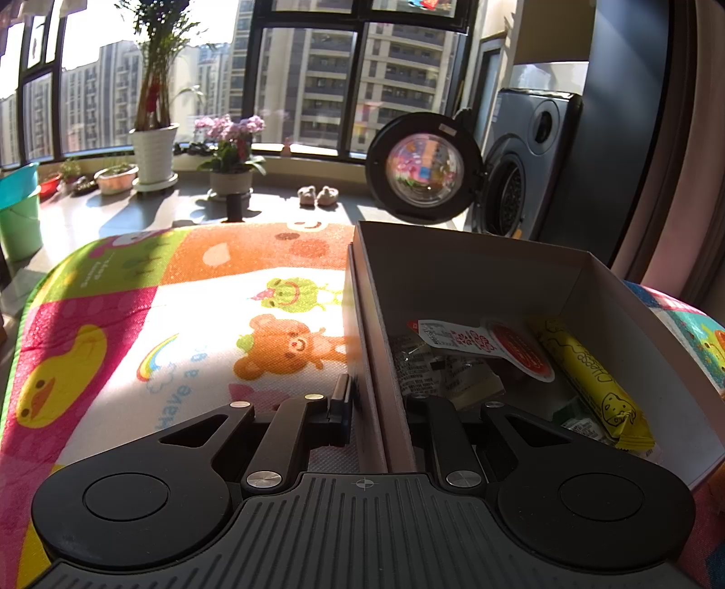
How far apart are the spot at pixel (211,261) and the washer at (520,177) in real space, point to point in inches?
41.4
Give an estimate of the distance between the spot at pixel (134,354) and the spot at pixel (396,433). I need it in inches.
8.8
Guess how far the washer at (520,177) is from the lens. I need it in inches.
39.6
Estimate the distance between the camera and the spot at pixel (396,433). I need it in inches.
3.4
